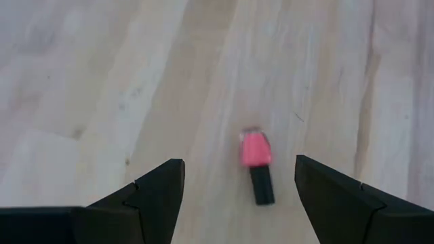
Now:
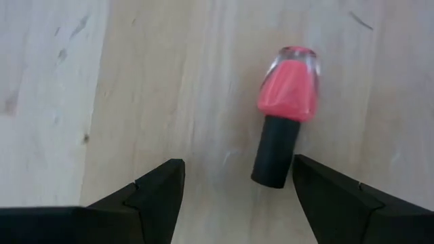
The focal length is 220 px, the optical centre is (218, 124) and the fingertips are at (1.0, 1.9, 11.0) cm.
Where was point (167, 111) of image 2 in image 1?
[184, 152]
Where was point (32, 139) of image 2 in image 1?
[88, 157]
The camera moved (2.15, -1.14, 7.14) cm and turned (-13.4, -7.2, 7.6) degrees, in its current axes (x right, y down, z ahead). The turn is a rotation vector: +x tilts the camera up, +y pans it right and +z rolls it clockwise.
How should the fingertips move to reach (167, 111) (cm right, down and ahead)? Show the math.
Same point in image 1: (184, 152)
Lens distortion: small
Without the rotation = (184, 152) rotated by (13.4, 7.2, -7.6) degrees = (213, 103)
Shift in x = 213 - 167 = 46 px
Pixels from centre = 213 - 218 = -5 px
Depth = (focal length × move right - pixels from centre × move ahead) / shift = (220 × 2.15 - (-5) × 7.14) / 46 = (473 - (-35.7)) / 46 = 508.7 / 46 = 11.1 cm
Right of the camera = (x - centre x) × depth / focal length = (167 - 218) × 11.1 / 220 = -2.6 cm
Down from the camera = (y - centre y) × depth / focal length = (111 - 124) × 11.1 / 220 = -0.7 cm
From the fingertips = (right, down, depth) - fingertips = (-2.6, -0.7, 11.1) - (1.0, 1.9, 11.0) = (-3.6, -2.6, 0.1) cm
Between the fingers? no
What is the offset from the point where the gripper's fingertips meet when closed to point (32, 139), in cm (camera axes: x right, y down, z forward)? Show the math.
Same point in image 1: (88, 157)
Lens distortion: small
Without the rotation = (88, 157) rotated by (13.4, 7.2, -7.6) degrees = (126, 119)
Shift in x = 126 - 32 = 94 px
Pixels from centre = 126 - 218 = -92 px
Depth = (focal length × move right - pixels from centre × move ahead) / shift = (220 × 2.15 - (-92) × 7.14) / 94 = (473 - (-656.88)) / 94 = 1129.88 / 94 = 12.0 cm
Right of the camera ≈ -10.3 cm
Down from the camera ≈ 0.8 cm
From the fingertips = (right, down, depth) - fingertips = (-10.3, 0.8, 12.0) - (1.0, 1.9, 11.0) = (-11.3, -1.1, 1.0) cm
Between the fingers? no
